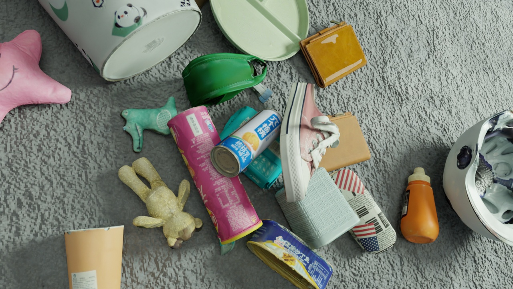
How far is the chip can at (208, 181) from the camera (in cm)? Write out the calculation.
Edge pixels: (183, 111), (244, 236)
Real span parallel to the image plane ≈ 22.0 cm
Span in the image = sqrt((244 - 183)^2 + (236 - 111)^2) = 139 px
Focal length ≈ 370 px
Distance = focal length * real span / span in the image = 370 * 22.0 / 139 = 58.6 cm
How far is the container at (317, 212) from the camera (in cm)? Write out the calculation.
Edge pixels: (282, 187), (322, 247)
Real span parallel to the image plane ≈ 12.1 cm
Span in the image = sqrt((322 - 282)^2 + (247 - 187)^2) = 72 px
Distance = focal length * real span / span in the image = 370 * 12.1 / 72 = 62.2 cm
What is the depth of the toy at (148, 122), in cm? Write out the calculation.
Edge pixels: (123, 129), (177, 114)
Real span parallel to the image plane ≈ 9.3 cm
Span in the image = sqrt((177 - 123)^2 + (129 - 114)^2) = 56 px
Distance = focal length * real span / span in the image = 370 * 9.3 / 56 = 61.4 cm
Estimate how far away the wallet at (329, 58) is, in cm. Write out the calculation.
Edge pixels: (308, 65), (359, 42)
Real span parallel to the image plane ≈ 11.4 cm
Span in the image = sqrt((359 - 308)^2 + (65 - 42)^2) = 56 px
Distance = focal length * real span / span in the image = 370 * 11.4 / 56 = 75.3 cm
